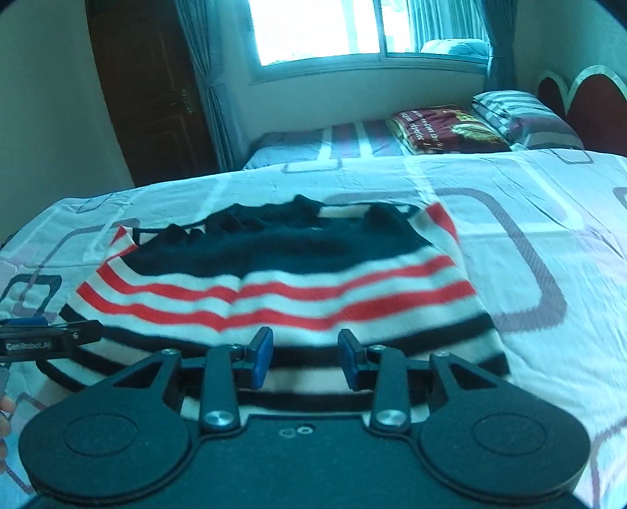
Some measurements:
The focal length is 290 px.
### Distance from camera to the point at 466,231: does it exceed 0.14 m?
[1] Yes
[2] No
1

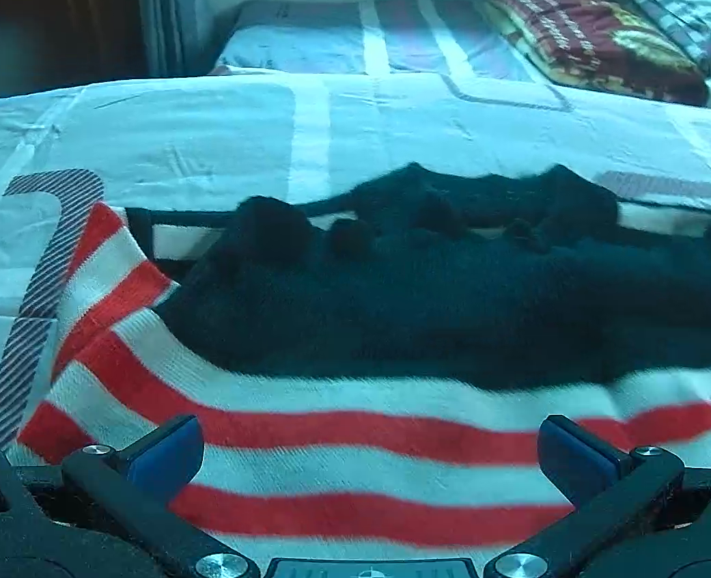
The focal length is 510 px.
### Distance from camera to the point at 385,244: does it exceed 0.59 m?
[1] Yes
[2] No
2

